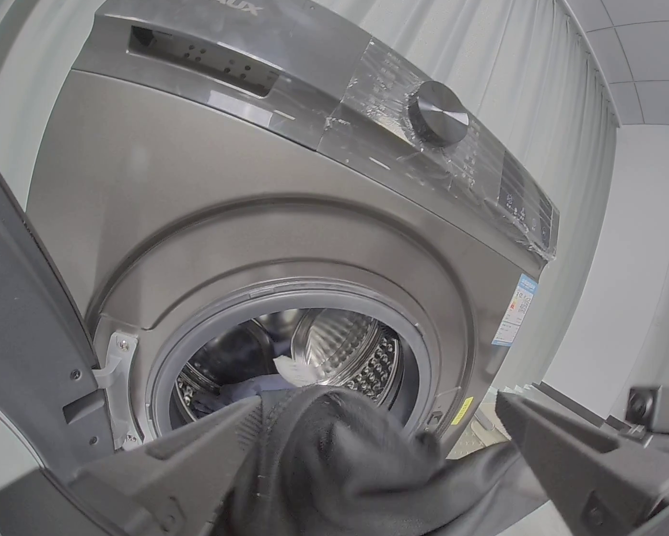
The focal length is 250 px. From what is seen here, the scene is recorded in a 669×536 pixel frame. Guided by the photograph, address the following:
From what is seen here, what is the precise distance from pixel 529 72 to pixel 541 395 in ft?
8.296

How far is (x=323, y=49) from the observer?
14.9 centimetres

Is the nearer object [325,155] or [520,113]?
[325,155]

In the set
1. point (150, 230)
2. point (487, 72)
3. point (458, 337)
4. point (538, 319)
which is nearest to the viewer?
point (150, 230)

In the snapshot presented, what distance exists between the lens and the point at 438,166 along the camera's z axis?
0.194m

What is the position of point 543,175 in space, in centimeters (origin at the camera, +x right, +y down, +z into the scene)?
(112.5, -52.5, 102.0)

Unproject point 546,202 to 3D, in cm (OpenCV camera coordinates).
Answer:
(30.0, -9.7, 27.1)

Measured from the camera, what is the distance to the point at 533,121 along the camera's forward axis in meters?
0.906

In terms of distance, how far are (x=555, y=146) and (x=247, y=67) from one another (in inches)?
66.06

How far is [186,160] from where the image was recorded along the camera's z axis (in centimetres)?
15.1

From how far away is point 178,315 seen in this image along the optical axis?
0.600 ft

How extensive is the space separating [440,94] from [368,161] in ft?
0.294

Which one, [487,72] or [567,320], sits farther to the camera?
[567,320]

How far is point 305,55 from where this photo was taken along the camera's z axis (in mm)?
145

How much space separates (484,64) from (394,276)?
1.173 metres

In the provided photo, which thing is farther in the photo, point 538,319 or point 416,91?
point 538,319

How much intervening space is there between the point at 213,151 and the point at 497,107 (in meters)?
1.200

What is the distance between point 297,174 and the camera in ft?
0.569

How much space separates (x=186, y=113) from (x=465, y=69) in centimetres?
110.3

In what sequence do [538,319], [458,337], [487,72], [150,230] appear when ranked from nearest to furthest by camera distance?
1. [150,230]
2. [458,337]
3. [487,72]
4. [538,319]

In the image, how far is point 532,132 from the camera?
91.9 cm

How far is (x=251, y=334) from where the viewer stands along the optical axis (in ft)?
1.680

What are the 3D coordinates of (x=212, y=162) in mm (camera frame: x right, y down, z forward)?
(-84, -70, 156)
